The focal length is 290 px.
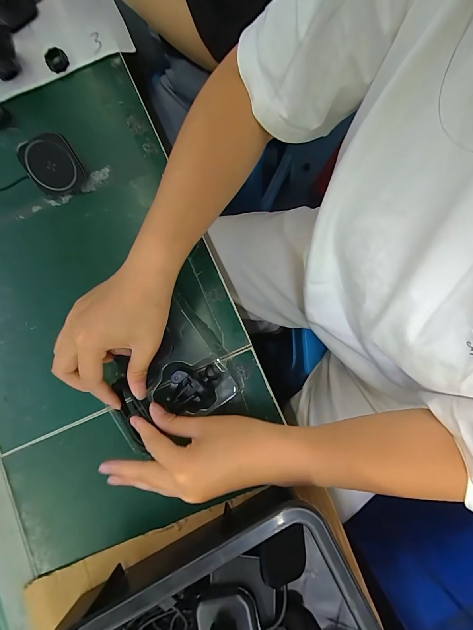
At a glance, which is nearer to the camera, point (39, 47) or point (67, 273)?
point (67, 273)

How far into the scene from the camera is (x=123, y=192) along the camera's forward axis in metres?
0.373

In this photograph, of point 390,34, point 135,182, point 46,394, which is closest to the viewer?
point 390,34

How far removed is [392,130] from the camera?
0.223 meters

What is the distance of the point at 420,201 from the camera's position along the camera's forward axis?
224mm

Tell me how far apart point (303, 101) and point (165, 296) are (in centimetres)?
20.8

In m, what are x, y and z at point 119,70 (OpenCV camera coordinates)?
(-0.153, -0.320, 0.393)

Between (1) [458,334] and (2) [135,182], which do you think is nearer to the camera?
(1) [458,334]

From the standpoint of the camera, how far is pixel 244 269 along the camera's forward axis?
0.473 meters

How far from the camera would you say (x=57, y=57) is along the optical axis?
38.6cm

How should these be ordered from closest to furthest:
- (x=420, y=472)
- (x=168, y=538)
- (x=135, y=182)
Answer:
(x=420, y=472), (x=168, y=538), (x=135, y=182)

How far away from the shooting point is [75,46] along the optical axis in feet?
1.397

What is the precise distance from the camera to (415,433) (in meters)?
0.293

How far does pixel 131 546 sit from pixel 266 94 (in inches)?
18.14

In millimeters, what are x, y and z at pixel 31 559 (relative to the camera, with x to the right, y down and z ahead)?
(-214, 256, 304)

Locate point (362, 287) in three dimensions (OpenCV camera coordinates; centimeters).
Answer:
(12.7, -2.7, 29.4)

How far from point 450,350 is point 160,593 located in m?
0.286

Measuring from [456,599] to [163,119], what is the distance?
889mm

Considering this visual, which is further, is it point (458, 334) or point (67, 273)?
point (67, 273)

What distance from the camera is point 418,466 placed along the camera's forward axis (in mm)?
272

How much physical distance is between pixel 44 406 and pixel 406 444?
0.386 m

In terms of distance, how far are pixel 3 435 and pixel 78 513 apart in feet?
0.395

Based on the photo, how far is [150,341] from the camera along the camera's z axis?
10.34 inches
